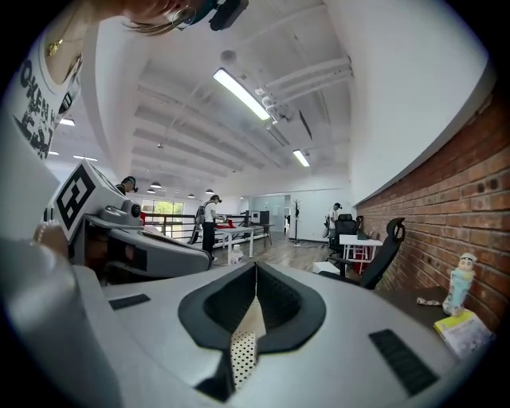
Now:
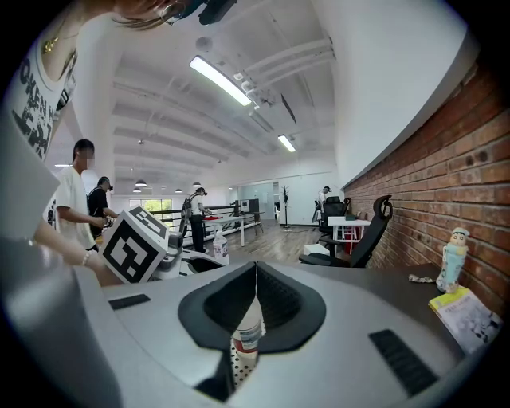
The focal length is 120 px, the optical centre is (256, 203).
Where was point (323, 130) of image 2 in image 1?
[338, 146]
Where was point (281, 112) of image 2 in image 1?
[298, 128]
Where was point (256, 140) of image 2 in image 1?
[272, 153]
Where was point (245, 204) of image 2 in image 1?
[255, 215]
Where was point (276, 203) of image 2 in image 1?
[287, 216]
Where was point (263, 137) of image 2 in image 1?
[278, 151]
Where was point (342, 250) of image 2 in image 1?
[351, 269]
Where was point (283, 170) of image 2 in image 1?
[296, 184]
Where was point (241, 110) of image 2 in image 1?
[259, 123]
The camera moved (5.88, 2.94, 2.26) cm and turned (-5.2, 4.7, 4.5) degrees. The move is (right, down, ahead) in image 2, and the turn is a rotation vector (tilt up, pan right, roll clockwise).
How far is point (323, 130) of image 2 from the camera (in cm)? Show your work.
Match in image 1: (338, 146)
Lens distortion: too large to triangulate
Estimated depth ≈ 302.0 cm
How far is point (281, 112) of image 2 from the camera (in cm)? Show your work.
Match in image 1: (298, 128)
Lens distortion: too large to triangulate
Estimated depth ≈ 200.0 cm
